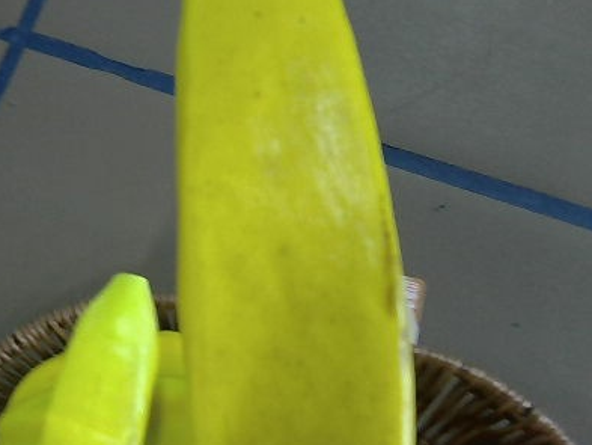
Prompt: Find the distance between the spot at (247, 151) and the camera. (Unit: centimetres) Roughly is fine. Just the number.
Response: 11

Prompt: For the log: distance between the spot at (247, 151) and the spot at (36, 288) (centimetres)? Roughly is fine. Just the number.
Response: 27

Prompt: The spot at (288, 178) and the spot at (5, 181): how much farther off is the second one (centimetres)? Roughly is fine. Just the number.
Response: 25

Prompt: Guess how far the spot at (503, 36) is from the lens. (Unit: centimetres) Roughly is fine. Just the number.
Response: 37

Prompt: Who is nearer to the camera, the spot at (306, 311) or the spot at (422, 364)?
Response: spot at (306, 311)

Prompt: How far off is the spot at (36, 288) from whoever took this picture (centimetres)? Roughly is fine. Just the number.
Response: 35

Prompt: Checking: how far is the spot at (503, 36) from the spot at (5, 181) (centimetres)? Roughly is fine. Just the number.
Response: 27

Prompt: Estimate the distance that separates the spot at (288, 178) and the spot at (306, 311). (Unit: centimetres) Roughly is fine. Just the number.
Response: 2

